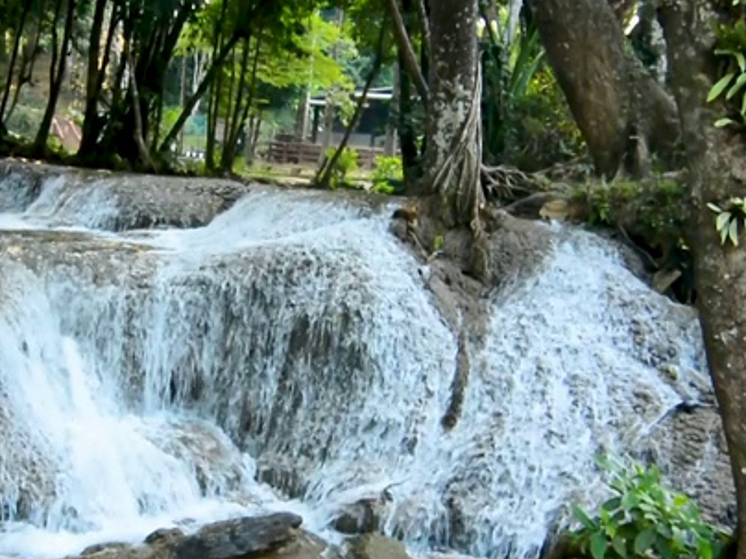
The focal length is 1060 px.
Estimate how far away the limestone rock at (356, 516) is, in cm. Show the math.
Edge pixels: (332, 519), (380, 519)
Physical size ~ 29.1 cm
Size in pixels = 380 - 332 = 48 px
Distance from the camera = focal length * physical size / size in pixels = 1060 * 29.1 / 48 = 642.6 cm
